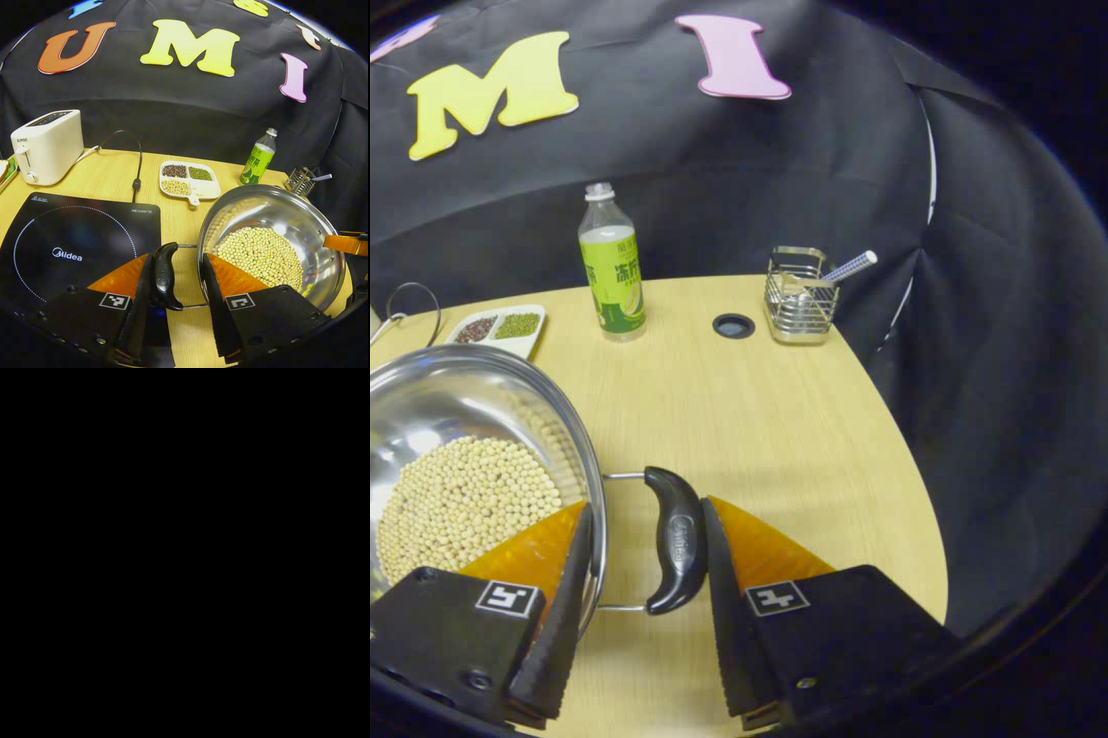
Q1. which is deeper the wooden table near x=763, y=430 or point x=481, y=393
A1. The wooden table near x=763, y=430

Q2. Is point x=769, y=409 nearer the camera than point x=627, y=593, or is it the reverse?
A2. Point x=627, y=593

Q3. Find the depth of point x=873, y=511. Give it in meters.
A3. 0.252 m

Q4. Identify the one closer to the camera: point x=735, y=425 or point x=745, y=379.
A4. Point x=735, y=425

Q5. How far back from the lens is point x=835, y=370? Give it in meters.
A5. 0.389 m

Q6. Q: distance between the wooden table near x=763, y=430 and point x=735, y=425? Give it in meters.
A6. 0.027 m

